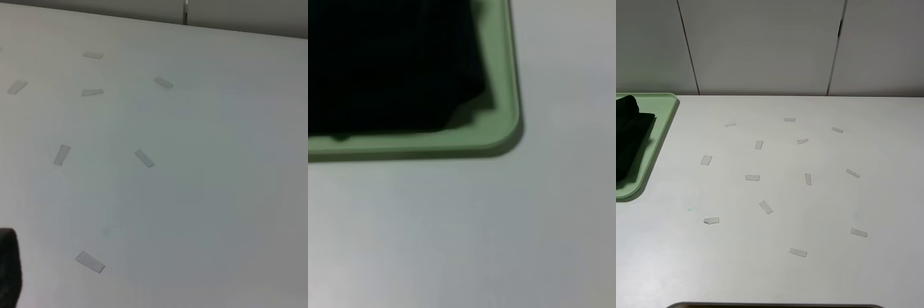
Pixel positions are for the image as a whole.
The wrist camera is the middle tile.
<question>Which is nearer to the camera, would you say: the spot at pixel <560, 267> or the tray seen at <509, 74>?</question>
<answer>The spot at pixel <560, 267></answer>
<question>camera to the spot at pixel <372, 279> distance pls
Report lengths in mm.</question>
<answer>~366 mm</answer>
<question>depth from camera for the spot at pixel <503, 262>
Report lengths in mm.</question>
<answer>~372 mm</answer>
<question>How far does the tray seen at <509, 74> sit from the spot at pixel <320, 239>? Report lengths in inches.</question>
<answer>~8.6 in</answer>
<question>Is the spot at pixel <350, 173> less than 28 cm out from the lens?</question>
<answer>Nope</answer>
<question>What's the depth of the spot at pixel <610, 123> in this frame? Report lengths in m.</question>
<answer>~0.432 m</answer>
